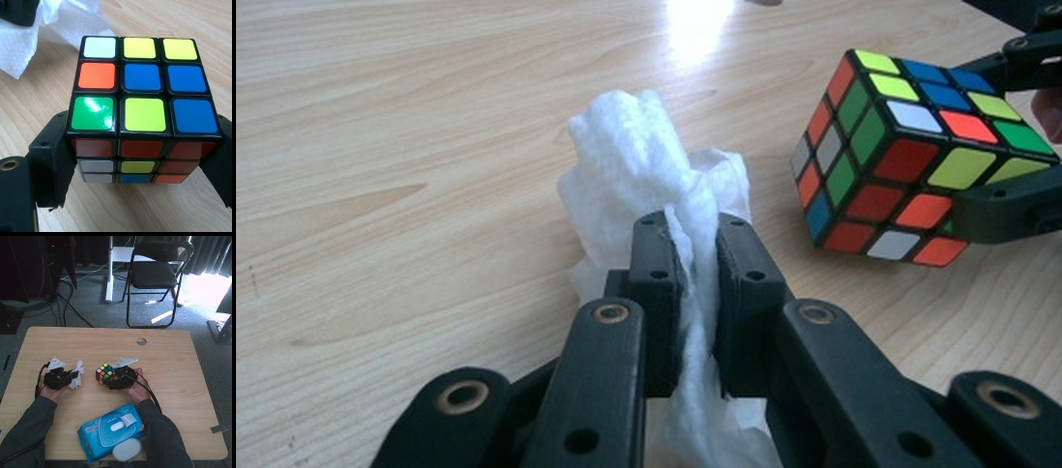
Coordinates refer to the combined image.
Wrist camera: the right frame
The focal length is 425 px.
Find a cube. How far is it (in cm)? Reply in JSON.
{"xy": [909, 155], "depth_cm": 12.9}
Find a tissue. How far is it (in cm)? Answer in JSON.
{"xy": [645, 166], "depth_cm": 10.9}
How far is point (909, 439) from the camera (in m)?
0.047
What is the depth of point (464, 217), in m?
0.175
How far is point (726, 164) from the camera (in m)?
0.126
